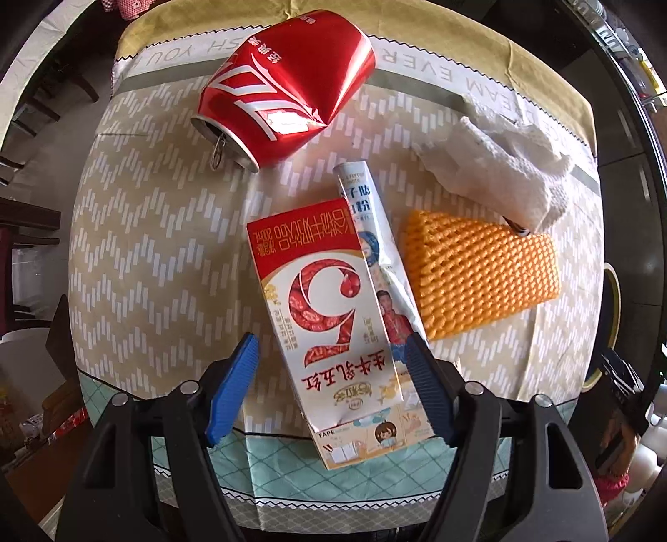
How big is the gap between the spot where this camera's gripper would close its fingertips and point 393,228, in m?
0.082

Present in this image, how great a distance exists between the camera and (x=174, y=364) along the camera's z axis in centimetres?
15.0

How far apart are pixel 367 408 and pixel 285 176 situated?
0.470 ft

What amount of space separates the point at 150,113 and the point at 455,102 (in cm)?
25.8

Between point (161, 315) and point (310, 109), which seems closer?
point (310, 109)

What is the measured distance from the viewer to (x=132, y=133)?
14.1 centimetres

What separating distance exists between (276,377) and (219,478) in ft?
0.412

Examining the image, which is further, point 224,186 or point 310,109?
point 224,186

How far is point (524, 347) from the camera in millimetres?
173

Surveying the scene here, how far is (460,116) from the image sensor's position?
164mm

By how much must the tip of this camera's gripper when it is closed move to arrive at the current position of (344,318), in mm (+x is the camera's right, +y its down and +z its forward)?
(7, -13, -10)

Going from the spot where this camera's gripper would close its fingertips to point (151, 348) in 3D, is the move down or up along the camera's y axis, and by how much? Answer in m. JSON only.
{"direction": "down", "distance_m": 0.020}

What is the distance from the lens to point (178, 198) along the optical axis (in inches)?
5.85

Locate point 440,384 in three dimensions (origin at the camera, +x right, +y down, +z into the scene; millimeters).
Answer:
(38, 38, 76)

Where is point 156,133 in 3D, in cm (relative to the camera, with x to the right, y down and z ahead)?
(-13.7, -11.0, 14.5)

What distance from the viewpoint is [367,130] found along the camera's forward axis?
0.158 metres

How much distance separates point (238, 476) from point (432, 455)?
167mm

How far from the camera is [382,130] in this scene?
15.9cm

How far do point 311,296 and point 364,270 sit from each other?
0.027 metres

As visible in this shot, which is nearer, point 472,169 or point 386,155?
point 472,169

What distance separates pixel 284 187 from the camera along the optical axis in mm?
153

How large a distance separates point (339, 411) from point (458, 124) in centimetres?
18.3

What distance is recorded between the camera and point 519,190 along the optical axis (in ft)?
0.390

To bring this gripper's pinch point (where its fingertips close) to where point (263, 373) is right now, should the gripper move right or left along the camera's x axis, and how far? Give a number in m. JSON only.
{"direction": "left", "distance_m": 0.044}

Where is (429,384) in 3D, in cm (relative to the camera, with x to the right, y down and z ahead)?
(3.7, 4.2, 8.5)
